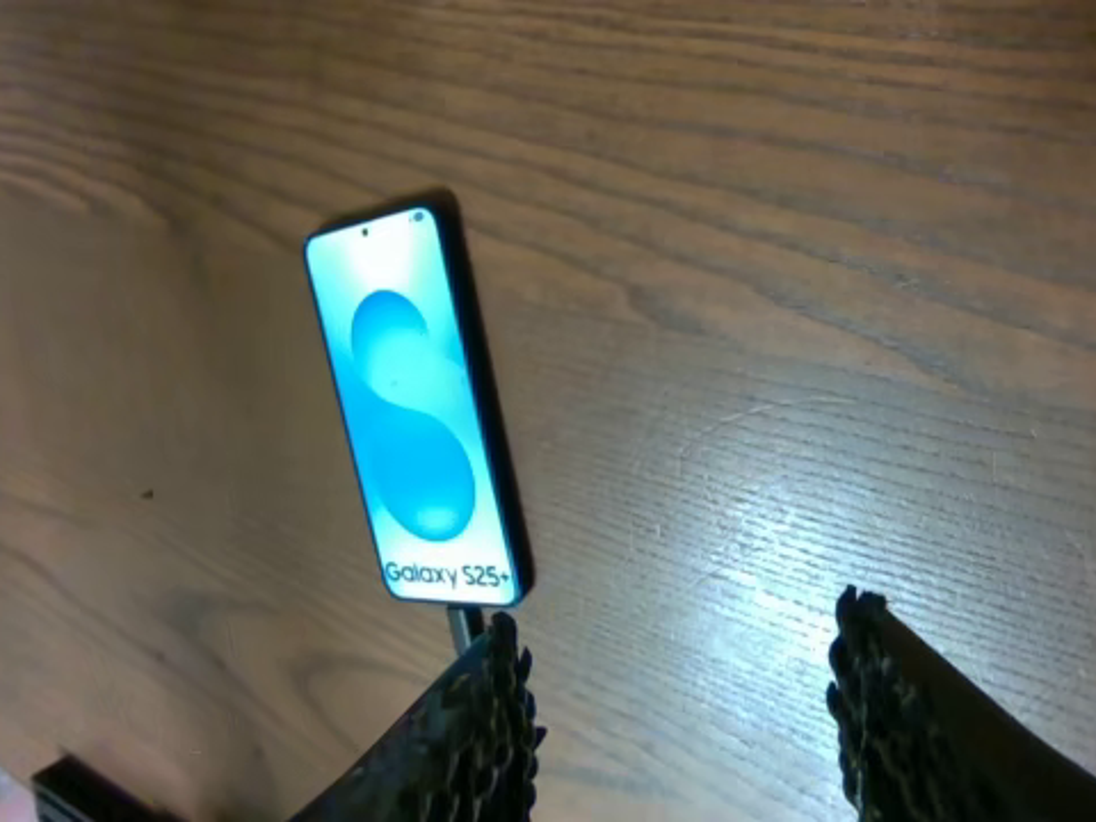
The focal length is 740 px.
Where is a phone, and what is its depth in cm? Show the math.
Position in the image: (387, 263)
Endpoints: (377, 208), (458, 602)
Size in pixels = √((458 - 377)² + (602 - 208)²) = 402 px
Physical size ≈ 15.8 cm
Depth = focal length · physical size / size in pixels = 740 · 15.8 / 402 = 29.1 cm
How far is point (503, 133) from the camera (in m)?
0.254
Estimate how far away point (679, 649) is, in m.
0.271
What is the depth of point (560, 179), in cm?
24.8
